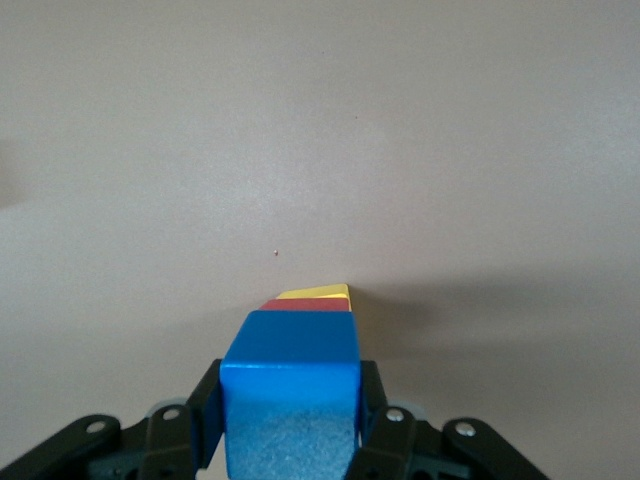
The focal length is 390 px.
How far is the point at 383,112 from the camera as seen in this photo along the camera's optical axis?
277 mm

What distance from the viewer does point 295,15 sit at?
280 mm

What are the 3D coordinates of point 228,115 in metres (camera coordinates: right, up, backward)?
(-0.069, 0.093, -0.285)

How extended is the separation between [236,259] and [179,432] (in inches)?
7.33

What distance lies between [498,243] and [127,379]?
0.296 meters

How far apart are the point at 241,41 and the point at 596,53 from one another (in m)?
0.251

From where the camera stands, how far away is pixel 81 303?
297 millimetres

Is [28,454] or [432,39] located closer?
[28,454]

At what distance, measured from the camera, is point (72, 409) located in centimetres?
30.0

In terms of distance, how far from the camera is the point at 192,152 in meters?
0.288

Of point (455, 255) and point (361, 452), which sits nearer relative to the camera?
point (361, 452)

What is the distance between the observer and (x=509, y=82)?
0.271m

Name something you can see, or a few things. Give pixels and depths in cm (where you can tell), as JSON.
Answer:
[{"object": "red block", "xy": [305, 306]}, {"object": "blue block", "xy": [289, 400], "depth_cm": 13.9}]

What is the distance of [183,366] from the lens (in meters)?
0.293

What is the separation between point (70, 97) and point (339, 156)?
21.1 centimetres

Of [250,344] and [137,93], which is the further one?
[137,93]

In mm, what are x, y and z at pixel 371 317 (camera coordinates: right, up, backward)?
(36, -55, -282)

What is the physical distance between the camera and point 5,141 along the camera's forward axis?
29.8cm
